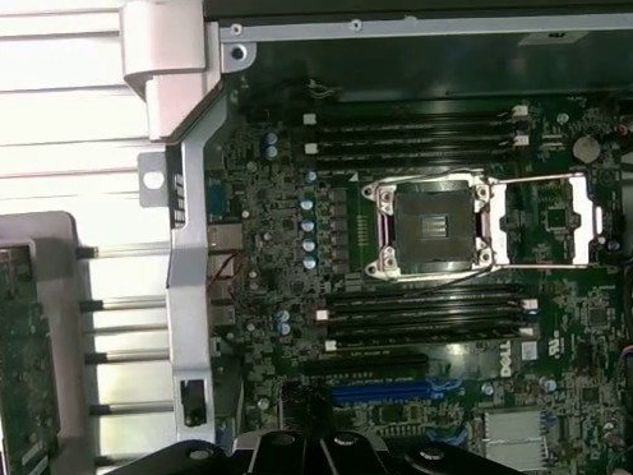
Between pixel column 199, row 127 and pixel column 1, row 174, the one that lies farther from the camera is pixel column 1, row 174.
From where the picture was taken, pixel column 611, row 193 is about 38.3 centimetres away.
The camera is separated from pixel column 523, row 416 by 37.3 centimetres.
